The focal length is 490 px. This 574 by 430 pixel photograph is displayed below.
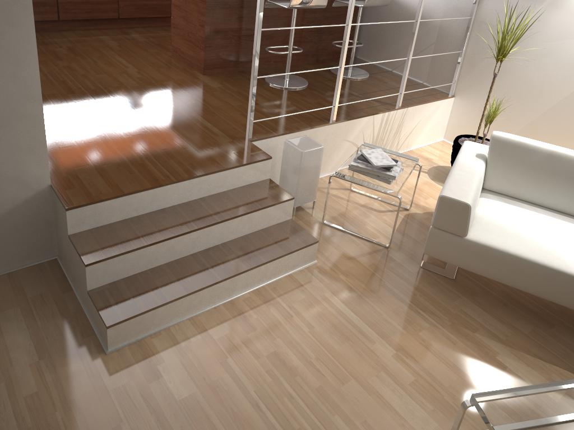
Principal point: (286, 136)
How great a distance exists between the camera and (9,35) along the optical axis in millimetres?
2089

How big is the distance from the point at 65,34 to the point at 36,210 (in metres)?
3.01

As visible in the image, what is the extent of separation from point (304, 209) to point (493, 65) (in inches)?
85.0

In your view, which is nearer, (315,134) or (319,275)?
(319,275)

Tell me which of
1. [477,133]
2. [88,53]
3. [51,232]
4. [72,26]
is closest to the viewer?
[51,232]

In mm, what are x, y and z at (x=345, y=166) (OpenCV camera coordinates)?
(368, 191, 3118)

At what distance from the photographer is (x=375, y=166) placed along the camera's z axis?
2.96 m

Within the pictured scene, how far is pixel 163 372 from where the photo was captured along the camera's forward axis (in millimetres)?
2076

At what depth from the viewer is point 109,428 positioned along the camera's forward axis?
6.03 feet

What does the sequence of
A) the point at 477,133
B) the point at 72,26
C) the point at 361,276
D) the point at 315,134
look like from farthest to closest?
the point at 72,26, the point at 477,133, the point at 315,134, the point at 361,276

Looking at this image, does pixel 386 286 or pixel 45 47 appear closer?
pixel 386 286

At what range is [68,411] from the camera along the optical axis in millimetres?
1880

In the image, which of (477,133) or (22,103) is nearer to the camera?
(22,103)

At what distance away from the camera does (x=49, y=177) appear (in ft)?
8.03

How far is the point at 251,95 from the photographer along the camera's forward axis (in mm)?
3067

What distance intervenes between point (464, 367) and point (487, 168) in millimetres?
1224

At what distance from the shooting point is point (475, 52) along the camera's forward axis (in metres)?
4.32

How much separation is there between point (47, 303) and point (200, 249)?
0.76 m

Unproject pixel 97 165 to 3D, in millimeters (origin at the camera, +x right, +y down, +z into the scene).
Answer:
(-1036, 158, 2688)

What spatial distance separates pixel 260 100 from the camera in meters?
3.88

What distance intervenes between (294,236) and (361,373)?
2.74 ft

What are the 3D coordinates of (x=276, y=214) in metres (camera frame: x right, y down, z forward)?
(-0.06, 0.46, 2.86)

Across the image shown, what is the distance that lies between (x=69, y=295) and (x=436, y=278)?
198 centimetres
